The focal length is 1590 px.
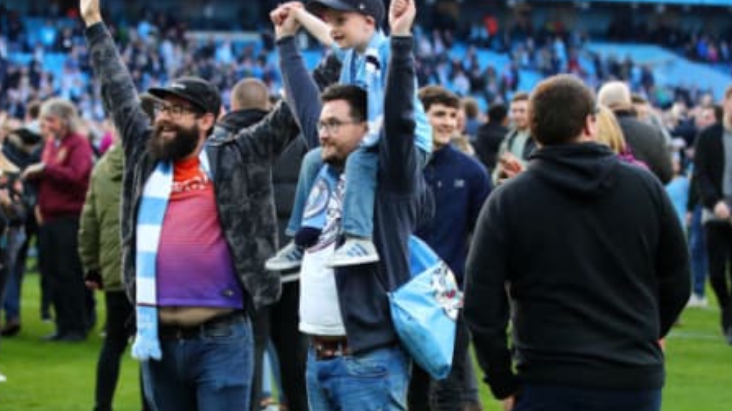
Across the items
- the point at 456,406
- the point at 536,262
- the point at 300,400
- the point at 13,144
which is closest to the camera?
the point at 536,262

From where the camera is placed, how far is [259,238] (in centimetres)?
586

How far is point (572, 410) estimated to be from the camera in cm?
487

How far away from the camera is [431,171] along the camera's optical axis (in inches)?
326

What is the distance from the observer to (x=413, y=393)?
803 cm

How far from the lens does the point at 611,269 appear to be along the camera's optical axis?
4.94 metres

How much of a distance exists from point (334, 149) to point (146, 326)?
37.4 inches

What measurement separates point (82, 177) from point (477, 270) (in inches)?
345

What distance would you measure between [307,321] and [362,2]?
3.76 feet

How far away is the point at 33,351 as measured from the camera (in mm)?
13920

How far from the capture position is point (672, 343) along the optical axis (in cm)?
1418

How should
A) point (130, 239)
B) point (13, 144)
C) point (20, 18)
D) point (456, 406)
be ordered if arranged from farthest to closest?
point (20, 18) > point (13, 144) > point (456, 406) > point (130, 239)

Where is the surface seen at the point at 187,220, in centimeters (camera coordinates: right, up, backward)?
(-66, -5, -584)

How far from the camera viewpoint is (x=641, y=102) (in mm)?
13085

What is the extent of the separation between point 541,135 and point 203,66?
3493 centimetres

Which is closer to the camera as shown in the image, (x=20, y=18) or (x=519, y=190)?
(x=519, y=190)

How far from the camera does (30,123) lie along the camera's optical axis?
52.1ft

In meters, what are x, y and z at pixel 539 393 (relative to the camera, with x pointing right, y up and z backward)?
(0.54, -0.58, -4.94)

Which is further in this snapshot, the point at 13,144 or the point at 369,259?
the point at 13,144

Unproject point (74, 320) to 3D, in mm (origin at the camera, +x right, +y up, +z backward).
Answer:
(-2676, -1052, -14480)

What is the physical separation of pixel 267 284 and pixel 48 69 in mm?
32384

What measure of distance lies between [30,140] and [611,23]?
37919 mm

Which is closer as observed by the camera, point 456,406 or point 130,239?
point 130,239
